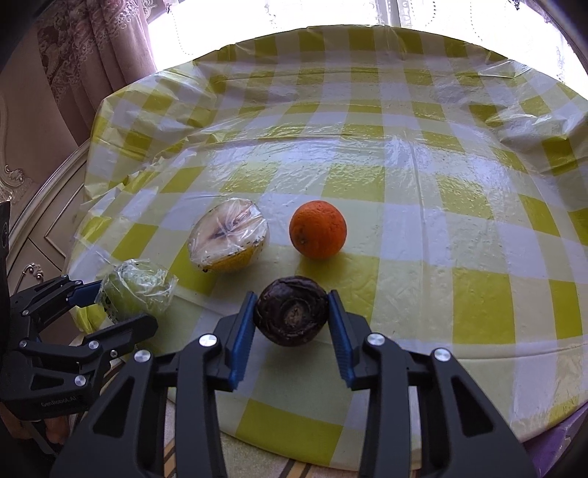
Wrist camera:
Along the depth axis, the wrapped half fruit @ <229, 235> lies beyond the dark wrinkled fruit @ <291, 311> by 42 mm.
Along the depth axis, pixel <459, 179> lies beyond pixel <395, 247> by 30 mm.
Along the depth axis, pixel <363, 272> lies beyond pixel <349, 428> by 58 mm.
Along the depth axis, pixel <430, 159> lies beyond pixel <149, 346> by 71 mm.
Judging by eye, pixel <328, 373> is 112 mm from the camera.
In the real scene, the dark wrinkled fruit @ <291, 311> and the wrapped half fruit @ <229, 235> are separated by 71 mm, point to point.
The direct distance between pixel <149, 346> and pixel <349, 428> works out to 154 mm.
